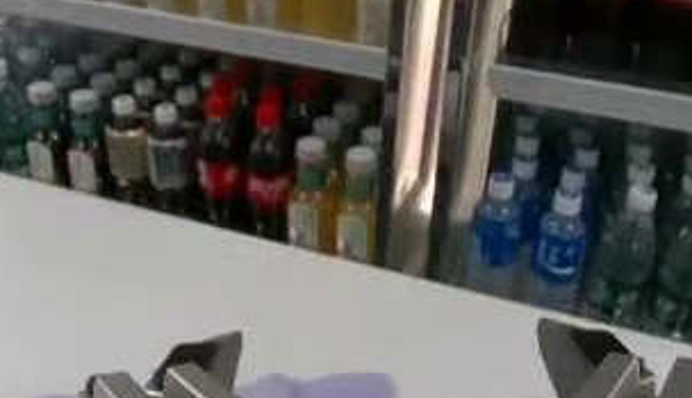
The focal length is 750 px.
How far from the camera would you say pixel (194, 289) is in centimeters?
35.7
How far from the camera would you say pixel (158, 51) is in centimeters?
126.5
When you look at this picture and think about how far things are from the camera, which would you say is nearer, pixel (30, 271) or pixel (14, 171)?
pixel (30, 271)
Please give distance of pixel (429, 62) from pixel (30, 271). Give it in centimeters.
48.8
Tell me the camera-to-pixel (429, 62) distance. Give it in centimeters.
75.4
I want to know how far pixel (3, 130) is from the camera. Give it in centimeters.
113.1
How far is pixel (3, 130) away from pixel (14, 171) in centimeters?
7.6
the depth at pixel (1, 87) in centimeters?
113.1
